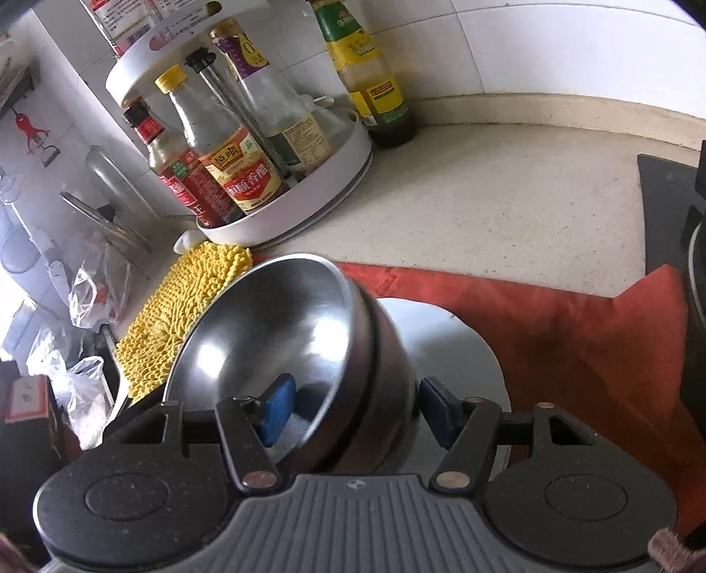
> What's farther from the viewpoint: the spot at (169,241) or the counter seen at (508,199)?
the spot at (169,241)
> What's farther from the viewpoint: the yellow mop cloth seen at (185,309) or the steel bowl seen at (274,335)?
the yellow mop cloth
> What's farther from the viewpoint: the spot at (280,169) or the red cloth seen at (552,326)?
the spot at (280,169)
> What's farther from the viewpoint: the spot at (615,352) or the spot at (308,113)?
the spot at (308,113)
> What's farther from the viewpoint: the white plate seen at (455,344) or the spot at (207,228)?
the spot at (207,228)
> What's farther from the viewpoint: the spot at (434,206) or the spot at (430,294)?
the spot at (434,206)
